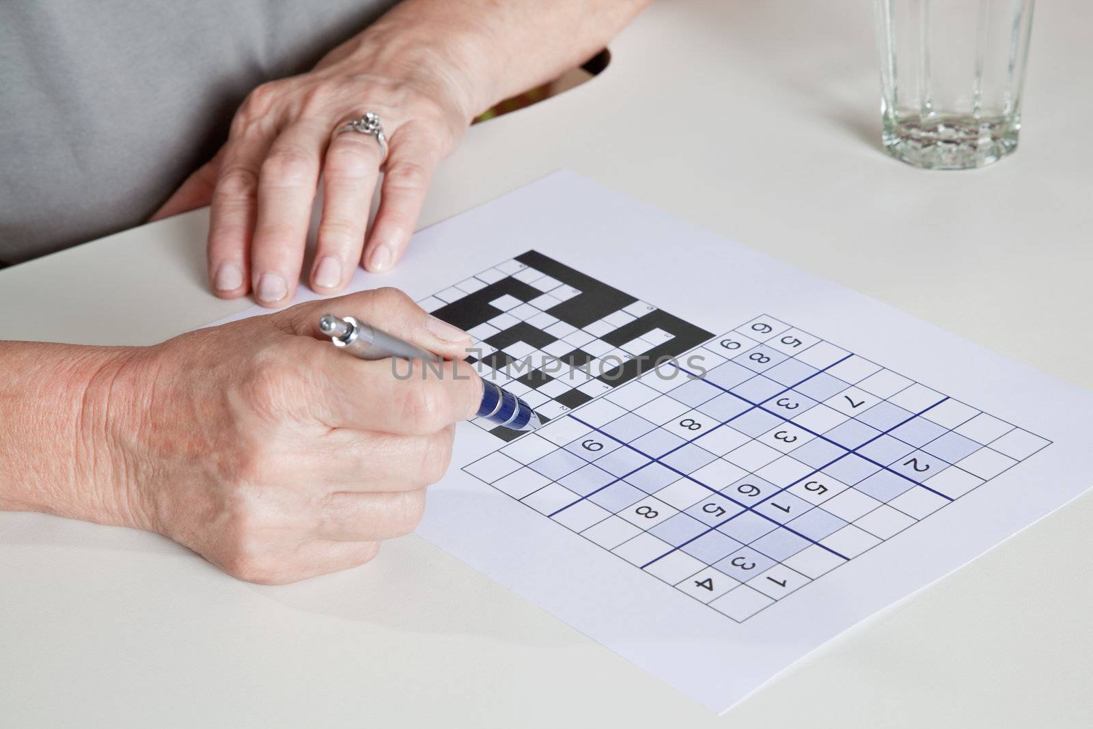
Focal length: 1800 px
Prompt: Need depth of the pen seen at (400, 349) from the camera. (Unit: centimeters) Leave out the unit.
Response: 66.2

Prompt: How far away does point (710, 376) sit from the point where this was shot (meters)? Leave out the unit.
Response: 0.772

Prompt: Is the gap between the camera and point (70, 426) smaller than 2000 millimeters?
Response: yes

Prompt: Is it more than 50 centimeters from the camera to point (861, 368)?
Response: yes

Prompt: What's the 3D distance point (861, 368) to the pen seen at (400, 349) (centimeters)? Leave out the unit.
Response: 21.6

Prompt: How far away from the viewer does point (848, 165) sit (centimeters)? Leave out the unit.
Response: 93.2

